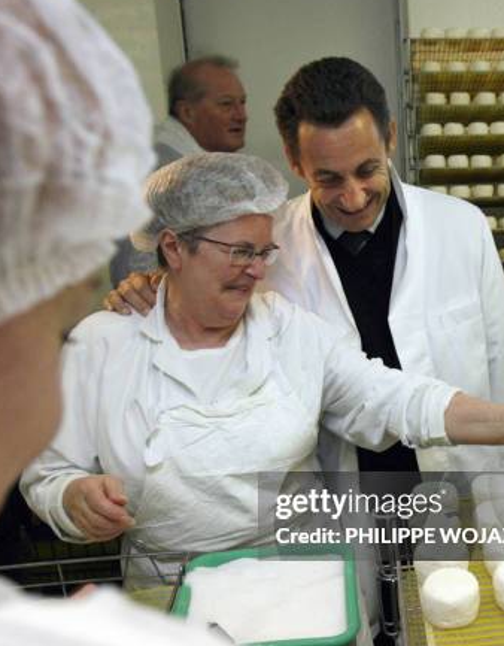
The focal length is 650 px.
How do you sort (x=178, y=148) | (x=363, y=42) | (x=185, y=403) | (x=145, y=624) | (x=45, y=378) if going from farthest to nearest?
(x=363, y=42) → (x=178, y=148) → (x=185, y=403) → (x=45, y=378) → (x=145, y=624)

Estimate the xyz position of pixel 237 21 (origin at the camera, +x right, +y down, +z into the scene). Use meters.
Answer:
(-0.07, -1.49, 3.32)

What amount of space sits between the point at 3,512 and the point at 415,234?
159 cm

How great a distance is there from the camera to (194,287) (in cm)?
135

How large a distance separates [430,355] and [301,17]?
227 cm

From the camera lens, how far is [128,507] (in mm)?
1303

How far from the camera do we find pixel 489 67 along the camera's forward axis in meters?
2.65

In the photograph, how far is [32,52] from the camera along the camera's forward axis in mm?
295

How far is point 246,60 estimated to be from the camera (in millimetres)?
3342

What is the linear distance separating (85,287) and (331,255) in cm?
144

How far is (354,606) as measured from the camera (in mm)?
893

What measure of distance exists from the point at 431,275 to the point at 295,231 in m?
0.39

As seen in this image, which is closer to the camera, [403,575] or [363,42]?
[403,575]

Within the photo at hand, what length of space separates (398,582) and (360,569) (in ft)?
0.61

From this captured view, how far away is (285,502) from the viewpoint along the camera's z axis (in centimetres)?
128

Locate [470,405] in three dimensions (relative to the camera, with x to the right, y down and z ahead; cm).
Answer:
(43, 16, 126)

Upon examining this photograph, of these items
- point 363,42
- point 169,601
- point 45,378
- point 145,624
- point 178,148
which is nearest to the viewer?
point 145,624

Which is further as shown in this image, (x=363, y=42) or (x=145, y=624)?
(x=363, y=42)

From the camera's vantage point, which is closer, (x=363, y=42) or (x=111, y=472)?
(x=111, y=472)

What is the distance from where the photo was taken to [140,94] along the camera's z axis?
380 mm

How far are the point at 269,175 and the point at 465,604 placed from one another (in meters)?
0.89

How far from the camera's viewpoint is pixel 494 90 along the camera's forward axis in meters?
2.81

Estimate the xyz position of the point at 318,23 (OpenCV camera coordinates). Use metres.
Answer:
(0.33, -1.48, 3.30)
